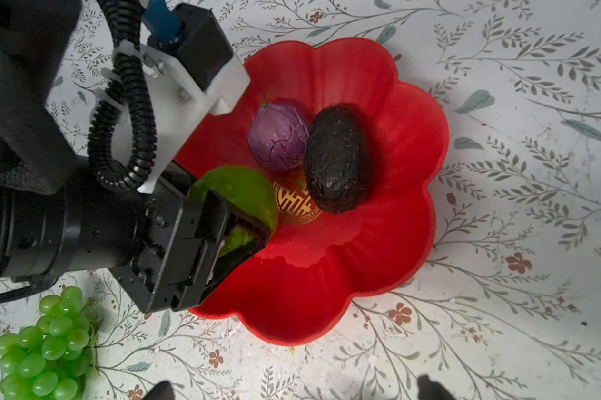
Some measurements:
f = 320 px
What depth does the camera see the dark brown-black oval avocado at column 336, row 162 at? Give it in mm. Approx. 243 millimetres
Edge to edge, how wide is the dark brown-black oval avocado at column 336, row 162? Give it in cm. Approx. 5.1 centimetres
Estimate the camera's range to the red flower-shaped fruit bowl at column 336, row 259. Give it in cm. Approx. 26.8 centimetres
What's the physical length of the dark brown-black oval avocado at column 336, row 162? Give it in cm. Approx. 8.2 centimetres
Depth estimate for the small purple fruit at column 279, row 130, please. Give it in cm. Approx. 27.4 centimetres
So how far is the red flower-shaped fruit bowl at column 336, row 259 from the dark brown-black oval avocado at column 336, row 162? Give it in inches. Approx. 3.0 inches
